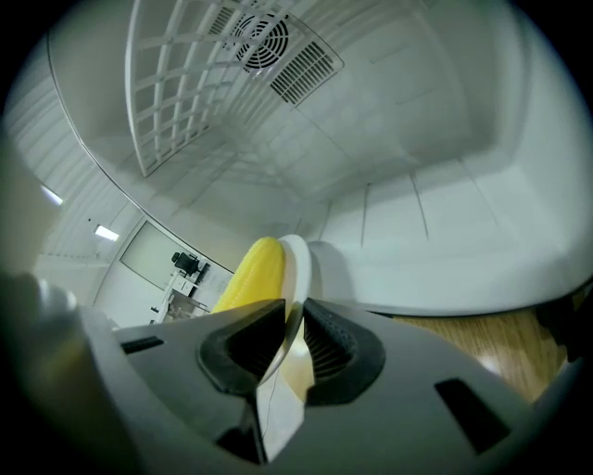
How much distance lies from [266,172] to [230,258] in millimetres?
193

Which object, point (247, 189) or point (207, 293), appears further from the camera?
point (207, 293)

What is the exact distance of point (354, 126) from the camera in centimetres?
16.0

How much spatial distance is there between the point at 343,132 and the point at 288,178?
14.3cm

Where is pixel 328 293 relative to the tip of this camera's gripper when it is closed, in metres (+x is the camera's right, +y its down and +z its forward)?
(0.041, 0.008, 0.034)

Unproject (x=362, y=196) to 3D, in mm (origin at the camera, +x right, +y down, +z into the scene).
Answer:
(96, -58, 187)

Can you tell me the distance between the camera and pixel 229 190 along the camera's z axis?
0.228 metres

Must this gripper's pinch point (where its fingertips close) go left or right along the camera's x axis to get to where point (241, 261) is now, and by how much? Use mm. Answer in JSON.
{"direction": "left", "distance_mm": 86}

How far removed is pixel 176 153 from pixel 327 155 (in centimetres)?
25.0

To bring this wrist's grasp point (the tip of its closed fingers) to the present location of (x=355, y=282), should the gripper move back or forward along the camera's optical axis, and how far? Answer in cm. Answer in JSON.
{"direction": "forward", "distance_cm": 2.0}

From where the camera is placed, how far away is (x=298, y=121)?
181 millimetres

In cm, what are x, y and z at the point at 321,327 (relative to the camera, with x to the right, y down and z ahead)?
(1.7, 5.8, 8.0)

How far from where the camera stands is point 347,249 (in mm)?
155

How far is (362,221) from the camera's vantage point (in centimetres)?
16.2

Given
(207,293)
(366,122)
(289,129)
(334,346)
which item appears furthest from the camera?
(207,293)

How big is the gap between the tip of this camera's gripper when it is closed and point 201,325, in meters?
0.065

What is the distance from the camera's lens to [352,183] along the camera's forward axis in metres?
0.220

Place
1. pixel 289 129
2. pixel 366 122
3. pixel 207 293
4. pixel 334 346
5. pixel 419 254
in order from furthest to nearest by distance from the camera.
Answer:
pixel 207 293 > pixel 289 129 > pixel 366 122 > pixel 419 254 > pixel 334 346

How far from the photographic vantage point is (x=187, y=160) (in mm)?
180

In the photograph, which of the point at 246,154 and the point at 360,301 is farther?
the point at 246,154

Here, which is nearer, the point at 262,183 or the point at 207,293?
the point at 262,183

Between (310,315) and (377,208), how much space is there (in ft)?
0.470

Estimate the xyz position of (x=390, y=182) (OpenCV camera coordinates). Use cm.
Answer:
(12.8, -7.3, 16.2)

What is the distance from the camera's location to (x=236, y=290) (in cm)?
12.3

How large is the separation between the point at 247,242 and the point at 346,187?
19.6 centimetres

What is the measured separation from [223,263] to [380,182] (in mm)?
269

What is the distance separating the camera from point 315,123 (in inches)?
6.98
